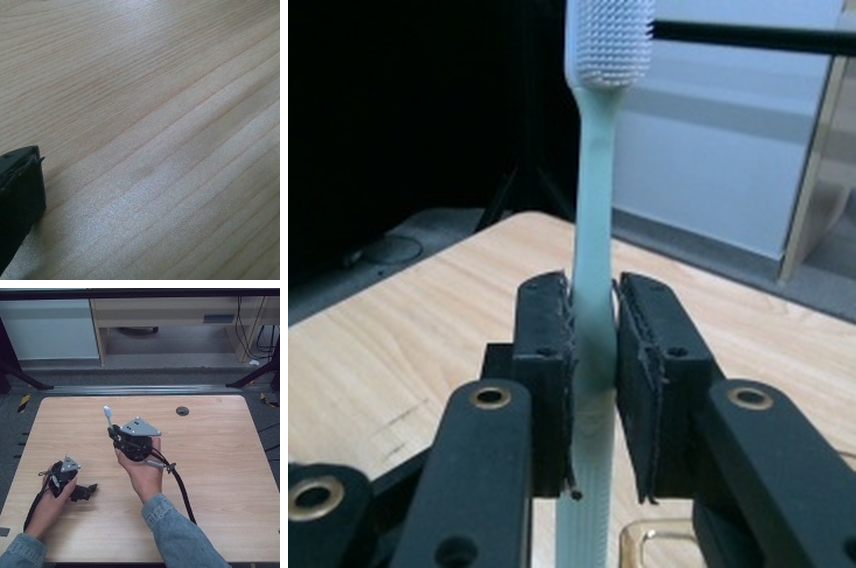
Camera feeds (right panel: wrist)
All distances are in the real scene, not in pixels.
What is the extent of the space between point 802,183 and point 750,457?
1.49m

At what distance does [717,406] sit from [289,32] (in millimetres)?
1344

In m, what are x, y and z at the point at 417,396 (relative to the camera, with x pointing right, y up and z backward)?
(-0.103, -0.075, -0.336)

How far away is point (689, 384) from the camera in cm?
7.7

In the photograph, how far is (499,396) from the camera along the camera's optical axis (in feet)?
0.24

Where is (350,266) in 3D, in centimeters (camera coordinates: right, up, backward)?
(-71.3, 5.7, -161.6)

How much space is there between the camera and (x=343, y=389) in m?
0.34

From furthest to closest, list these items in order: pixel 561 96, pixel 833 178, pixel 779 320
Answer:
pixel 561 96 → pixel 833 178 → pixel 779 320

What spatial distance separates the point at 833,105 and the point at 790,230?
0.35 meters

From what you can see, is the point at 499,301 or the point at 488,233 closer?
the point at 499,301

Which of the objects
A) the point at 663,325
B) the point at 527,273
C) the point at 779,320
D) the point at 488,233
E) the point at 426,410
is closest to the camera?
the point at 663,325

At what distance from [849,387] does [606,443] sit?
309mm

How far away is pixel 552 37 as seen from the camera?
139.6 cm

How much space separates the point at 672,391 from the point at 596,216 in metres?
0.04

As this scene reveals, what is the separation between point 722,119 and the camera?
1.43 m

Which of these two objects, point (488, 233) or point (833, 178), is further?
point (833, 178)

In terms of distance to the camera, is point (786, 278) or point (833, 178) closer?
point (833, 178)

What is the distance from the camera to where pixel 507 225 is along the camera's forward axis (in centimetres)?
54.9

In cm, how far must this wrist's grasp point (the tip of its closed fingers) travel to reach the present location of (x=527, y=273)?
35.9

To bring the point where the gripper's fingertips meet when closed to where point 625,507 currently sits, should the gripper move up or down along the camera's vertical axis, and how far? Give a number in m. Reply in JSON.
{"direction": "down", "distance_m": 0.110}

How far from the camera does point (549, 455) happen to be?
3.17 inches

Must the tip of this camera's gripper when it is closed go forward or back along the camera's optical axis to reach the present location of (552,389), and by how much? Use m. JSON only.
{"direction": "back", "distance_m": 0.034}

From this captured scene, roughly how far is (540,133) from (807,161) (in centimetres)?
73.4

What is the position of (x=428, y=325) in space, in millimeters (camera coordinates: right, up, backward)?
(-113, -33, -400)

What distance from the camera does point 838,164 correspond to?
1344 mm

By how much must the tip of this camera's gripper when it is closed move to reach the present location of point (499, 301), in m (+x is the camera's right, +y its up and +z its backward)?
(-0.064, -0.006, -0.318)

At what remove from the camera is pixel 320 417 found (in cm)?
31.9
